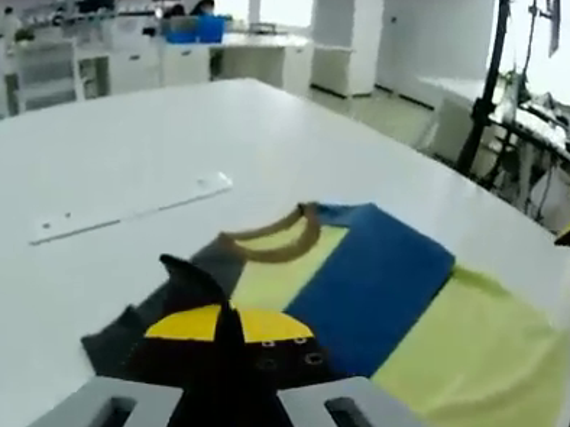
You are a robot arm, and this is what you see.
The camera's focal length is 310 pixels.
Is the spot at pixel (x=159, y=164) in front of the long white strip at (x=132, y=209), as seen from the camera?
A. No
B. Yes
A
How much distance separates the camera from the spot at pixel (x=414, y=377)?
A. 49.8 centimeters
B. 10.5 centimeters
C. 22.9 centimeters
C
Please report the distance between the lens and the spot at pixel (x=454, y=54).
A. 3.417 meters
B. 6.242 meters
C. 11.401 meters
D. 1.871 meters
A
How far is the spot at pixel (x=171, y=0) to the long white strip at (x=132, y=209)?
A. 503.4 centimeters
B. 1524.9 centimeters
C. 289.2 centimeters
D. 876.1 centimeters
A
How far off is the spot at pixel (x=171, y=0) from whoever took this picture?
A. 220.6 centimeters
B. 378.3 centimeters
B
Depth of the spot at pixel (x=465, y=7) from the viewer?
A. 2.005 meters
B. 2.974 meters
B
